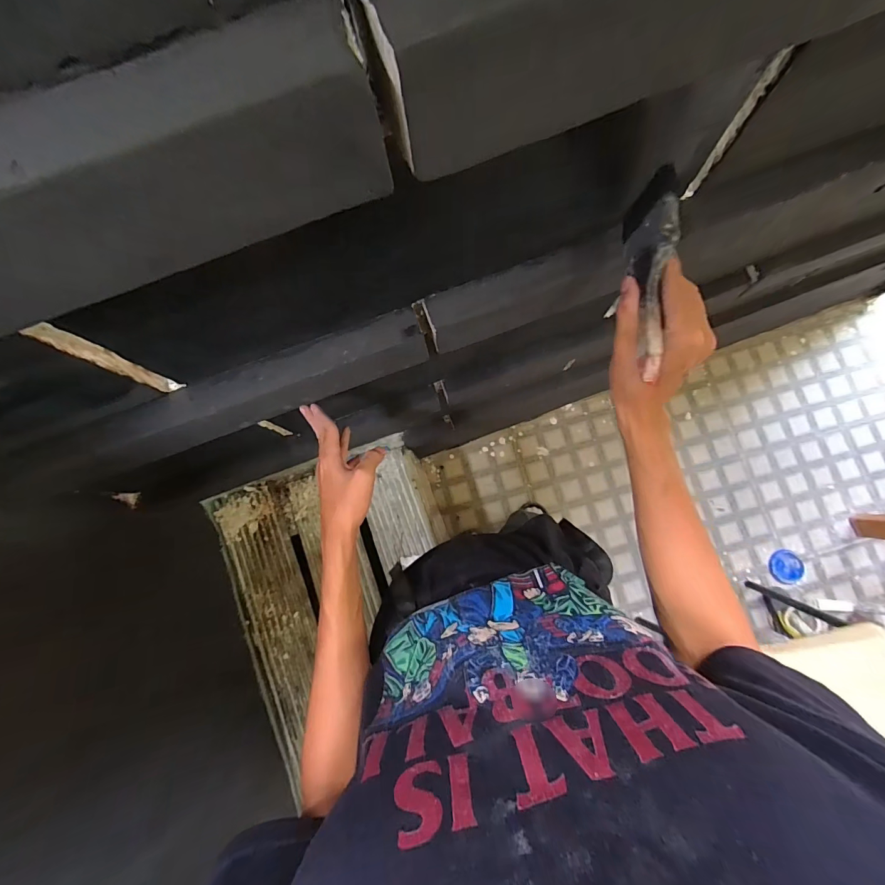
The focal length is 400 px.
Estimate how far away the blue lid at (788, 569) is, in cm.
144.1
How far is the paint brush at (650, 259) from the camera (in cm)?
36.1
